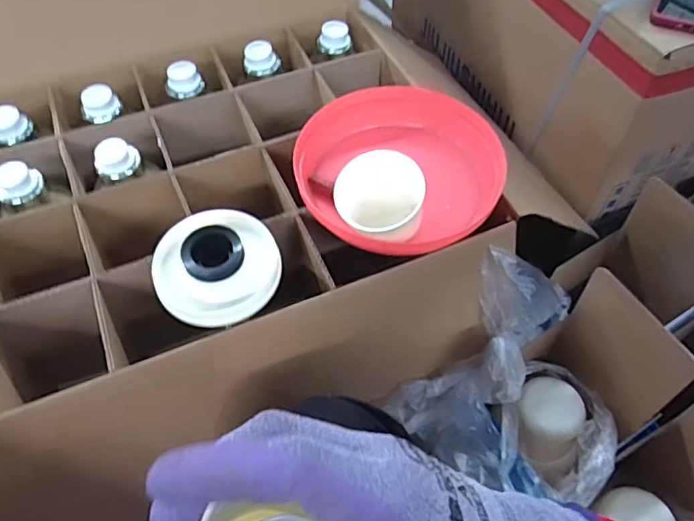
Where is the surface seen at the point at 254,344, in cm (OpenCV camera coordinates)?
(-9.3, 8.5, 54.7)

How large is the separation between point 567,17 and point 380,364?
50.8cm

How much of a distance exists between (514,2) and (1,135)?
73.5 cm

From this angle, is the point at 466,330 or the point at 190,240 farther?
the point at 466,330

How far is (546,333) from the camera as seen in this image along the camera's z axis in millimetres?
681

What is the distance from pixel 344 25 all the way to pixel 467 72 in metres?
0.30

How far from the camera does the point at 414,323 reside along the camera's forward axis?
621 mm

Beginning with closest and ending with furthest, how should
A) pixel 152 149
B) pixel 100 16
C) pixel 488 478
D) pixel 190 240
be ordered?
pixel 190 240, pixel 488 478, pixel 152 149, pixel 100 16

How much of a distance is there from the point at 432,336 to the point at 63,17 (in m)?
0.66

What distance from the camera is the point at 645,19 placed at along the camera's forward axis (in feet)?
1.99

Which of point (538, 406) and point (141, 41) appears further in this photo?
point (141, 41)

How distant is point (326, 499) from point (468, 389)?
1.534 ft

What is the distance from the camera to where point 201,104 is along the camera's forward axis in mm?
754

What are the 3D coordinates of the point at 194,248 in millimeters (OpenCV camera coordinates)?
(-151, -12, 536)

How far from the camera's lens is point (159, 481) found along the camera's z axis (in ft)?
0.55

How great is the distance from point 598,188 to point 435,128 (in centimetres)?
26.5

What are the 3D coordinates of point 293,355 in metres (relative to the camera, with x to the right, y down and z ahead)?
(-0.057, 0.101, 0.571)

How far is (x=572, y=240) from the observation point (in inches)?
31.46

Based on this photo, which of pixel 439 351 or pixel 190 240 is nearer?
pixel 190 240

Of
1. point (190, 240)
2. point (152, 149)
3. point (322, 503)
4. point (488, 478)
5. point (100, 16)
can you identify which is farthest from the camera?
point (100, 16)

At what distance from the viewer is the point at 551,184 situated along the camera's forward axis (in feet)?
2.76

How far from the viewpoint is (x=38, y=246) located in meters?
0.66

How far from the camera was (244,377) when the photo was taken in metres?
0.56
